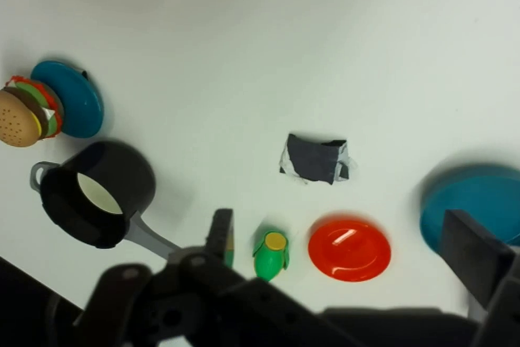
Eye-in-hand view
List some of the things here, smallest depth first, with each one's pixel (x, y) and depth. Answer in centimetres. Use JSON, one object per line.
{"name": "black pot", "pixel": [118, 170], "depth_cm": 44.8}
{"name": "green toy bottle", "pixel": [271, 254], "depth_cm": 46.1}
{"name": "red bowl", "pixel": [347, 249], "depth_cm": 46.2}
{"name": "blue plate", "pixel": [83, 115], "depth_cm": 46.4}

